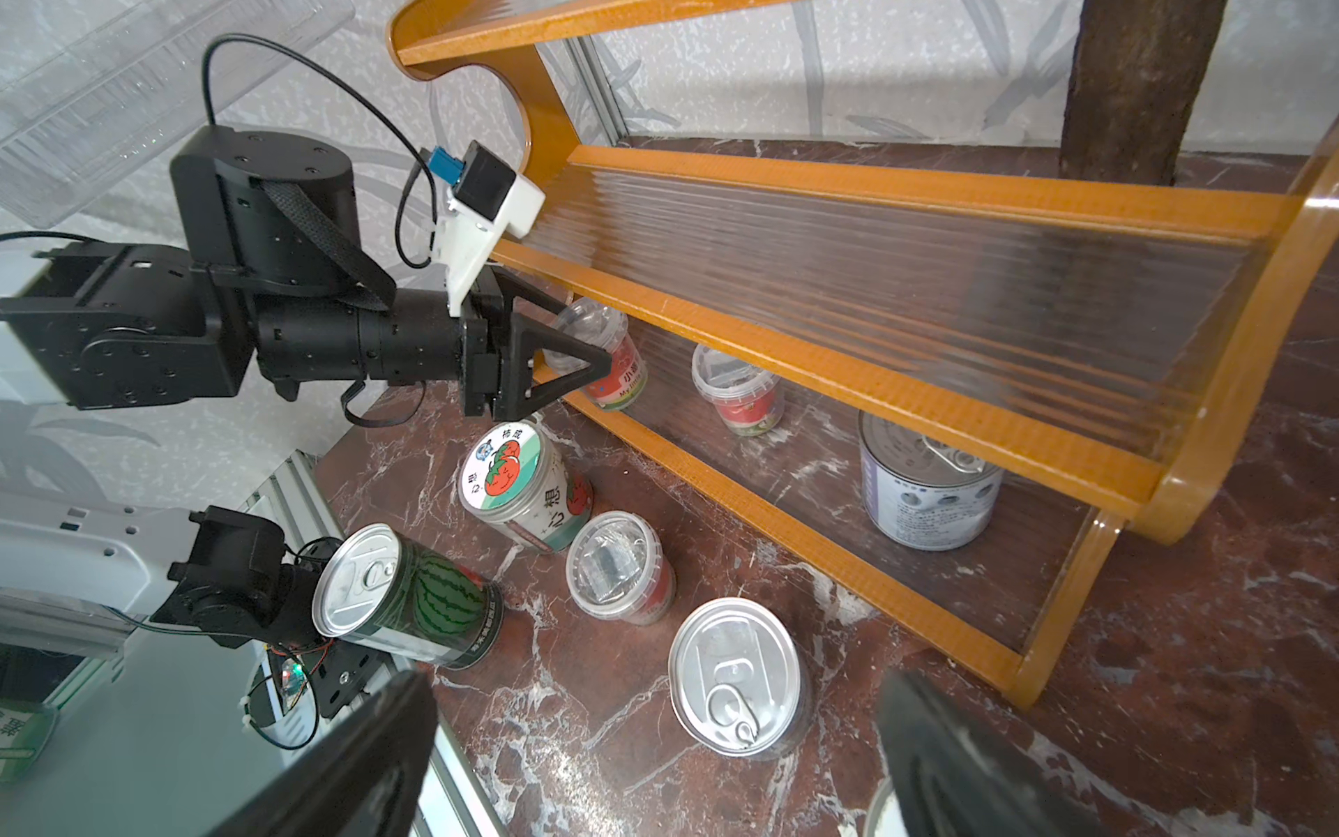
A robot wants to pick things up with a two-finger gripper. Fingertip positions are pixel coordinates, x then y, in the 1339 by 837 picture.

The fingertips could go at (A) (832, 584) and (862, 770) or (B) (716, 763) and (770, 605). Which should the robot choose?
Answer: B

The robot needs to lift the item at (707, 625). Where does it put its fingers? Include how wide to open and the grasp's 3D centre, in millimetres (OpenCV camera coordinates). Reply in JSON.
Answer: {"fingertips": [[708, 760], [780, 610]], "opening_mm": 90, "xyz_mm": [56, 147, 286]}

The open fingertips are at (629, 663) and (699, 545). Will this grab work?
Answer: No

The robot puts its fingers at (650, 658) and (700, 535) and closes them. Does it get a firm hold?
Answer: No

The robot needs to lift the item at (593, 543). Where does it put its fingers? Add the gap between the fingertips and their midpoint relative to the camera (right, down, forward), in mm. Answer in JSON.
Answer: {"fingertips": [[592, 633], [664, 522]], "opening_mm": 90, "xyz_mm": [-18, 106, 348]}

